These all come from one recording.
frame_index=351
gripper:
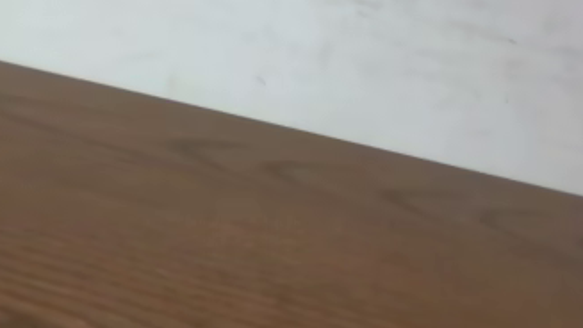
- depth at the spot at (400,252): 46.2 cm.
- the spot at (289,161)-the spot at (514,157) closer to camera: The spot at (289,161).
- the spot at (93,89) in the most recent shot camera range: 56.1 cm.
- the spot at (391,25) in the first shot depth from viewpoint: 57.0 cm.
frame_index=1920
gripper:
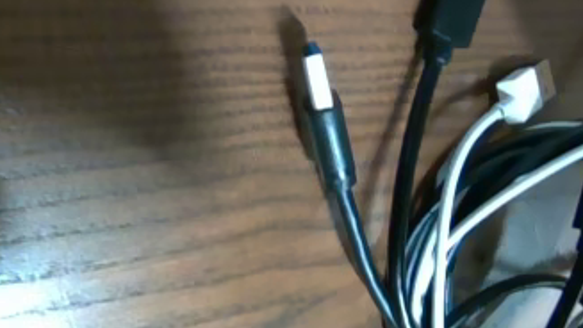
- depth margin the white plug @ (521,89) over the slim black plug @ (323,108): 5.0 cm.
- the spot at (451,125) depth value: 18.6 cm.
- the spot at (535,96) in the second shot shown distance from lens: 19.8 cm.
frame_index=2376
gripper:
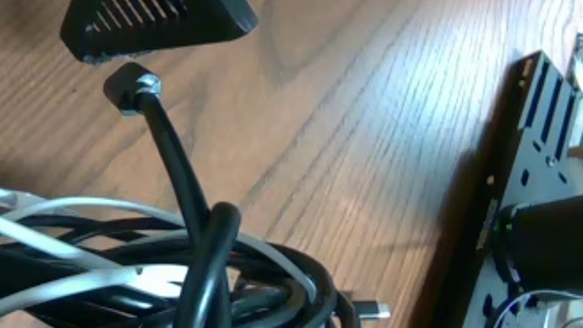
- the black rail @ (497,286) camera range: 38.9 cm.
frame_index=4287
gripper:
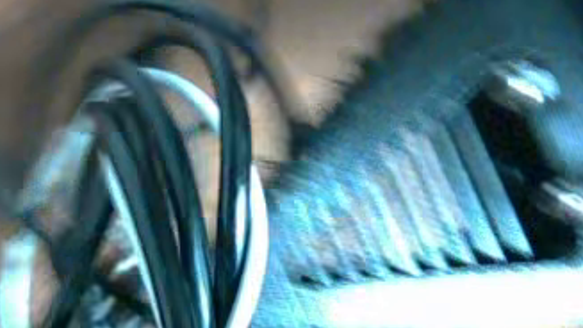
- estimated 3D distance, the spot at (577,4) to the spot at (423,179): 3.4 cm.
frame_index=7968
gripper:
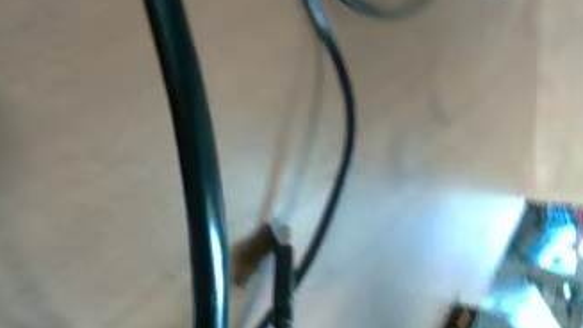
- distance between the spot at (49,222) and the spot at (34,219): 0.4 cm.
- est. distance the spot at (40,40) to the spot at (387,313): 29.2 cm.
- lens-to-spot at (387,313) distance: 36.8 cm.
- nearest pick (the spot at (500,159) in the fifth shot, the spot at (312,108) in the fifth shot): The spot at (312,108) in the fifth shot.
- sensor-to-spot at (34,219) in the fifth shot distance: 13.1 cm.
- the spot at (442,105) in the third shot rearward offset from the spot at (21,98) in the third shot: 21.1 cm.
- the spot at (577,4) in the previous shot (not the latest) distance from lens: 9.6 cm.
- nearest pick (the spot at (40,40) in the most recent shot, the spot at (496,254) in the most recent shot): The spot at (40,40) in the most recent shot.
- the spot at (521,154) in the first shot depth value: 63.9 cm.
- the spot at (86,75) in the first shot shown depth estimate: 57.7 cm.
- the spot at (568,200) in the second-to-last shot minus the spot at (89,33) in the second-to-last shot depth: -15.5 cm.
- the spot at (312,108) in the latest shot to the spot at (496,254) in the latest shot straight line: 48.3 cm.
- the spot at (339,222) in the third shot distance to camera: 35.5 cm.
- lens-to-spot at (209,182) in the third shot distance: 30.2 cm.
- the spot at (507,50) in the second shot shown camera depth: 19.2 cm.
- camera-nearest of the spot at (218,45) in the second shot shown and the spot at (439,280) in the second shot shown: The spot at (218,45) in the second shot shown.
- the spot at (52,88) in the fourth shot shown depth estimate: 23.1 cm.
